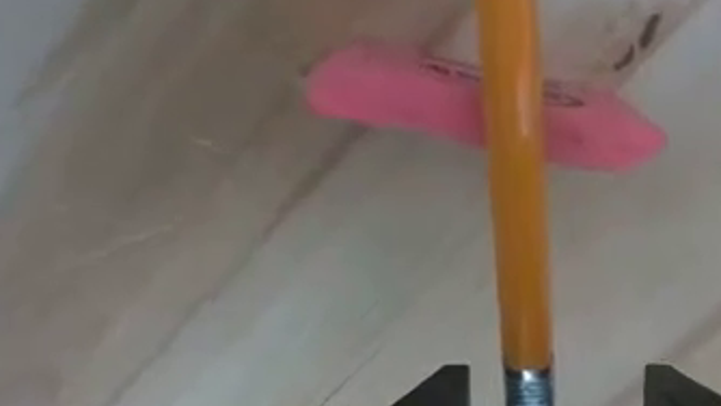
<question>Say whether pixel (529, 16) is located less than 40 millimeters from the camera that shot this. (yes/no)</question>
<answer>No.</answer>
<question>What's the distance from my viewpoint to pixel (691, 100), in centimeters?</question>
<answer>Approximately 11.2 centimeters.</answer>
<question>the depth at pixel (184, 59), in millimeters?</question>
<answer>Close to 111 millimeters.</answer>
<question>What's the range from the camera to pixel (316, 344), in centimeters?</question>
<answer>The camera is 13.1 centimeters from pixel (316, 344).</answer>
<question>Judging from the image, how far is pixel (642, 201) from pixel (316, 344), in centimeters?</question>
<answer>My estimate is 6.5 centimeters.</answer>
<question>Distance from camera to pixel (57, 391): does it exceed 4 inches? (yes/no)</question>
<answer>Yes.</answer>
